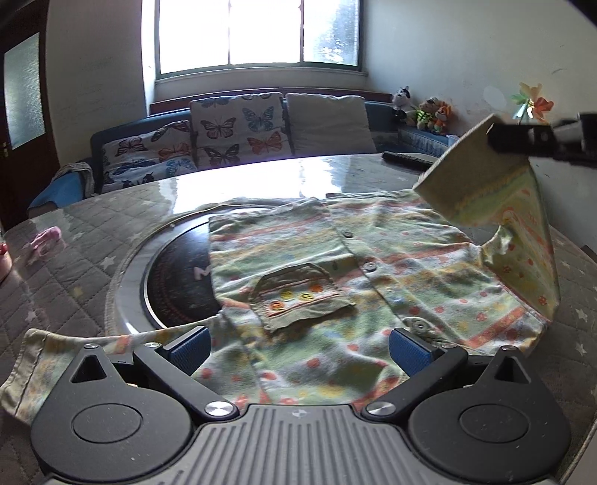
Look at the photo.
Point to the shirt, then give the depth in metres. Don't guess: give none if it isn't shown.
(336, 269), 0.286 meters
